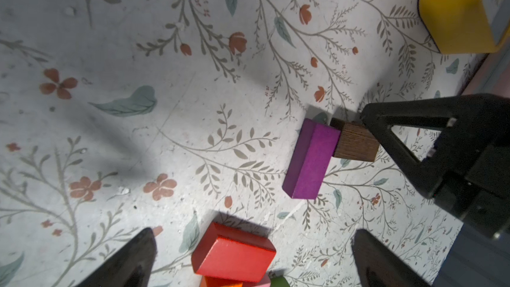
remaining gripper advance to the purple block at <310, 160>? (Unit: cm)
Around 6.3 centimeters to go.
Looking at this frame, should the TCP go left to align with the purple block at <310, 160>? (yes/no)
no
